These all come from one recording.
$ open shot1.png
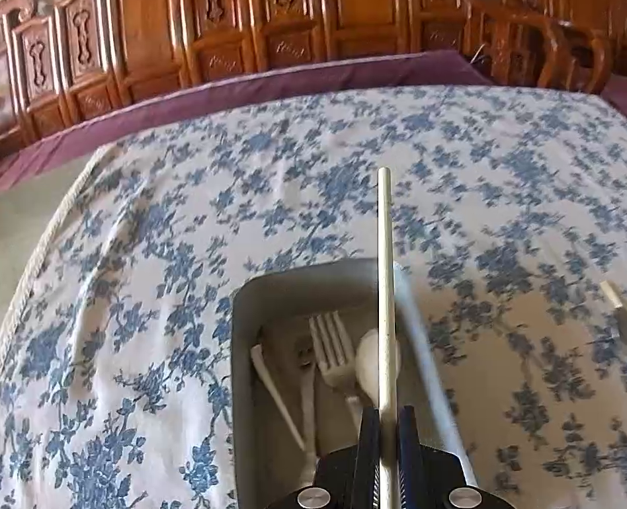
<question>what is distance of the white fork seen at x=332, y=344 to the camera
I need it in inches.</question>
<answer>11.8</answer>
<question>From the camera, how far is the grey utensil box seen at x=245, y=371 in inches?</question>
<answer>10.5</answer>
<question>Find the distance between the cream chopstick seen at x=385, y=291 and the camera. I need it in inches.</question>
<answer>5.9</answer>
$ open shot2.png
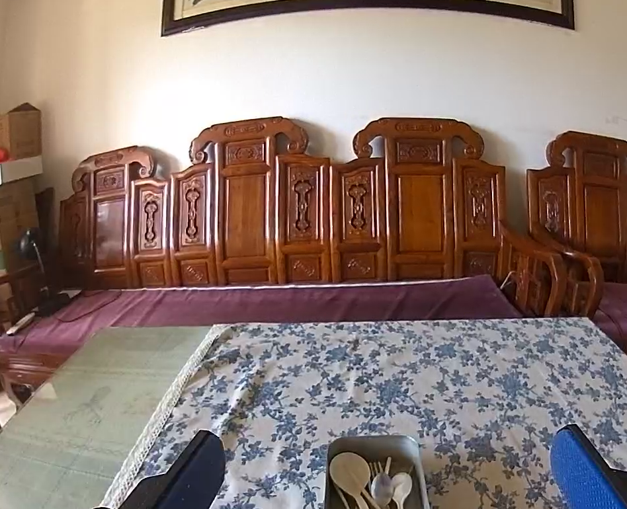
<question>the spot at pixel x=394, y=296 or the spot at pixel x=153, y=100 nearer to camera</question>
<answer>spot at pixel x=394, y=296</answer>
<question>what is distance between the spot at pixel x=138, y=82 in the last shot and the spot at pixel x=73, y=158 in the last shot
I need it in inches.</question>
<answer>20.9</answer>
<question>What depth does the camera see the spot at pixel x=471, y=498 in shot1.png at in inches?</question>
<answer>2.6</answer>
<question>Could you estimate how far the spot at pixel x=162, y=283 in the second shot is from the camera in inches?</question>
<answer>69.6</answer>
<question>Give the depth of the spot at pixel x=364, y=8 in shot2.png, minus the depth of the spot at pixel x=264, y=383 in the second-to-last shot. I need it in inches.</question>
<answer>48.0</answer>
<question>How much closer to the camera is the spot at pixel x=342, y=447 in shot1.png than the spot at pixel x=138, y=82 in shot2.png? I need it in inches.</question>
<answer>57.7</answer>
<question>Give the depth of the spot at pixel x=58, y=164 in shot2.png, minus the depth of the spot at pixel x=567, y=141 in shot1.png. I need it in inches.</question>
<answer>53.3</answer>
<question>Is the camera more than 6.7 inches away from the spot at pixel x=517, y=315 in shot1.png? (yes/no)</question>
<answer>Yes</answer>
